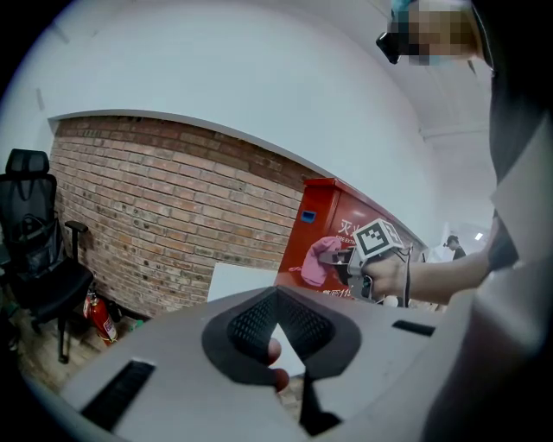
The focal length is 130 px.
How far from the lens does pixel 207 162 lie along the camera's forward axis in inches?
23.87

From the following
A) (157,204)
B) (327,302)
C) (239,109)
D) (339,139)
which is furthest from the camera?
(339,139)

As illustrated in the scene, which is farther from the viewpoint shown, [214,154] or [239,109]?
[214,154]

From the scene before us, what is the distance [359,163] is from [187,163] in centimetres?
102.5

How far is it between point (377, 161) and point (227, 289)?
126.0cm

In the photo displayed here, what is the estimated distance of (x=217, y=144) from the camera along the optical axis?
0.60 meters

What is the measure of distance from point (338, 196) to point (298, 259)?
24.0cm

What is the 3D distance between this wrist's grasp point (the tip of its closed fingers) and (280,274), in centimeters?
44.0

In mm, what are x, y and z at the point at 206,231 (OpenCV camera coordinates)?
(-376, 54, 671)

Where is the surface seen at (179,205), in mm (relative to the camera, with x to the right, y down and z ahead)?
(-509, -90, 601)

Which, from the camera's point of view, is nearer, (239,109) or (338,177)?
(239,109)

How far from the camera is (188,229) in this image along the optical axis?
2.094ft

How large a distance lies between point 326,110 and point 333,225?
2.294 feet

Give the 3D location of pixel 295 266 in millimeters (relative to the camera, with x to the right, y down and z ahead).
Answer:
(71, 153, 434)

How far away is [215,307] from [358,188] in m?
0.94

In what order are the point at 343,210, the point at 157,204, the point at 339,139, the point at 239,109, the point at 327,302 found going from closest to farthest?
the point at 327,302
the point at 343,210
the point at 239,109
the point at 157,204
the point at 339,139

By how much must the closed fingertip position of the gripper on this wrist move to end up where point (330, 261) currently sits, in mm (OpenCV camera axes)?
(127, 43, 188)

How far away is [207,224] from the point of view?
0.67m

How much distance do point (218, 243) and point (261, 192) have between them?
38.2cm

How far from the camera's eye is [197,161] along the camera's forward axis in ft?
1.93

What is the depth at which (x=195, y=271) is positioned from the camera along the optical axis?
687 millimetres

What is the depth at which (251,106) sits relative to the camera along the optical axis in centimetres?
48.3

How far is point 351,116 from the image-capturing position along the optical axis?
645mm

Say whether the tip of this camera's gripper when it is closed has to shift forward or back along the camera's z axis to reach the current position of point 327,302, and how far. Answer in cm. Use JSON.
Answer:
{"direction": "back", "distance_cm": 3.6}

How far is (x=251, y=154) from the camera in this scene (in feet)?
2.17

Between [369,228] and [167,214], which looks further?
[167,214]

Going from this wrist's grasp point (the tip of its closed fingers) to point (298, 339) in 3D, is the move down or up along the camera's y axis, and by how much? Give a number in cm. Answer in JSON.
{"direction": "down", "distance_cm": 3.3}
